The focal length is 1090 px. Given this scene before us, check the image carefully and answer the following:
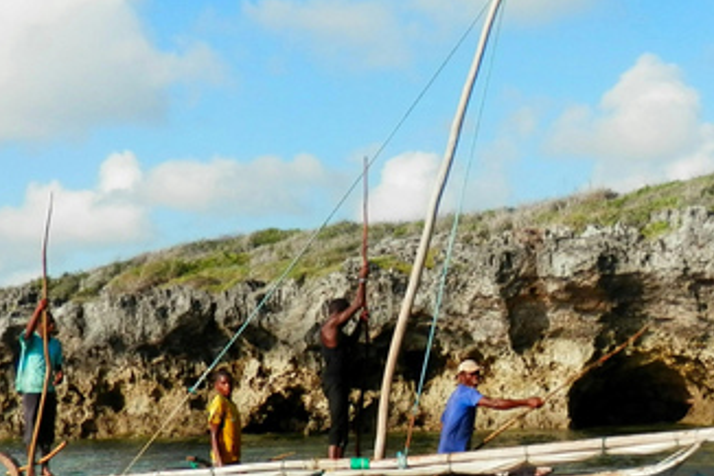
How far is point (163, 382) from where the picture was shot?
3151cm

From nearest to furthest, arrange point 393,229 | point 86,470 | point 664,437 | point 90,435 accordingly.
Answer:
point 664,437 → point 86,470 → point 90,435 → point 393,229

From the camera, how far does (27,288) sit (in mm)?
35764

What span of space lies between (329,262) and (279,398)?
518 cm

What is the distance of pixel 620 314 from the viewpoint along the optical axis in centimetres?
2714

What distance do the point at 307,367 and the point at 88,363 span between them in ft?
21.8

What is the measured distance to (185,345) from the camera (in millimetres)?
31124

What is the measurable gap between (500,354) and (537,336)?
1076 mm

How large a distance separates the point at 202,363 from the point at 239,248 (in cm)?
1005

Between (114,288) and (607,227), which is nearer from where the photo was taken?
(607,227)

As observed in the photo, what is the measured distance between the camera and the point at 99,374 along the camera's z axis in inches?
1246

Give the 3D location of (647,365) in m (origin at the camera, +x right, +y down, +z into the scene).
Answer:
(7.48, 3.28, 27.74)

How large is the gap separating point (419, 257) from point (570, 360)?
1474 centimetres

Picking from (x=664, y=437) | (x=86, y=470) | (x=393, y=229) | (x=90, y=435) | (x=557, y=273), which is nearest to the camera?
(x=664, y=437)

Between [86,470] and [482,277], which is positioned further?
[482,277]

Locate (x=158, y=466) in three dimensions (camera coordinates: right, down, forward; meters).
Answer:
(-4.13, 4.77, 22.73)

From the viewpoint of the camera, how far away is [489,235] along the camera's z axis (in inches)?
1211

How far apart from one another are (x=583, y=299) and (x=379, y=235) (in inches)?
470

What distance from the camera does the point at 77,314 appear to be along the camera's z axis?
31.6m

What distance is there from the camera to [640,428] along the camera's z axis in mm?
26435

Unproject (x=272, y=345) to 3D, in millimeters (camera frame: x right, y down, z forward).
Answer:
(-2280, 2941, 29733)

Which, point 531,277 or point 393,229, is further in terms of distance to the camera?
point 393,229

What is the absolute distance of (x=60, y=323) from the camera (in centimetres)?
3149
